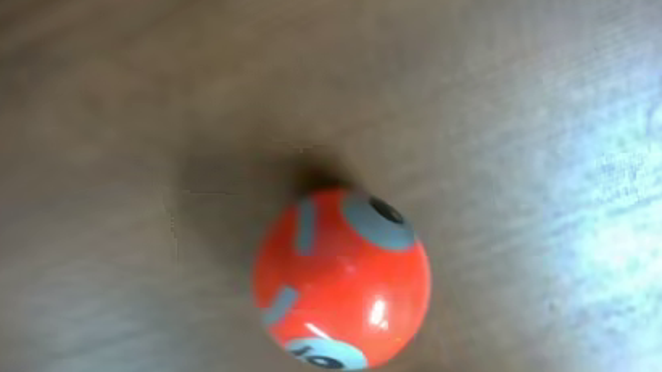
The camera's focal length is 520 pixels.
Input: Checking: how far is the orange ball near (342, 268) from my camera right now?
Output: 148 mm
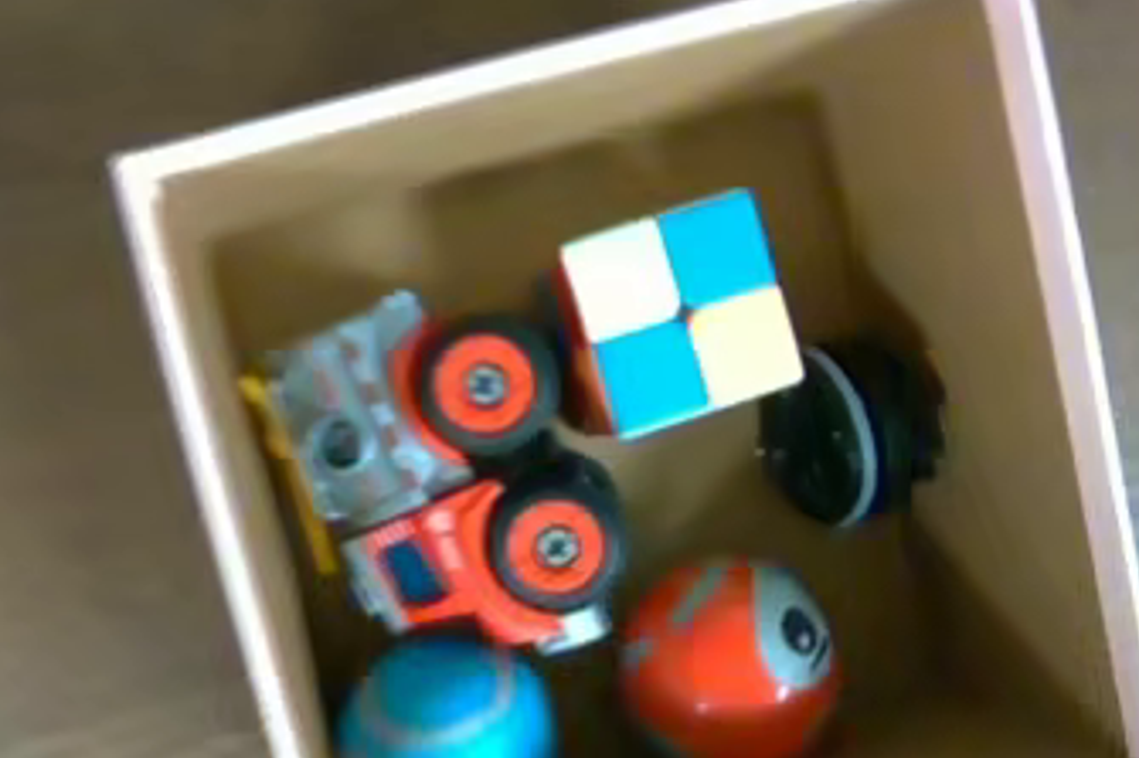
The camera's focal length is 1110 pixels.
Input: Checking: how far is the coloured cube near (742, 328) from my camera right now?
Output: 276 mm
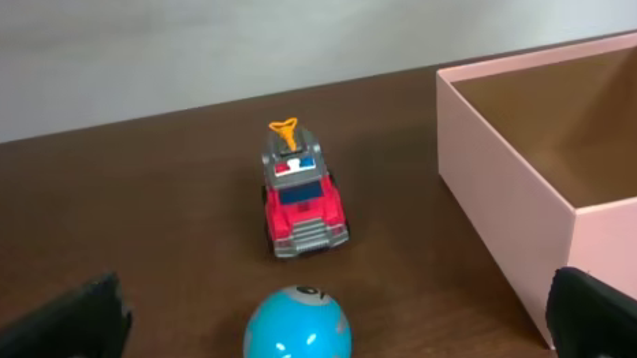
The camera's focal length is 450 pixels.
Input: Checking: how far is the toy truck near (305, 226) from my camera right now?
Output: 327 mm
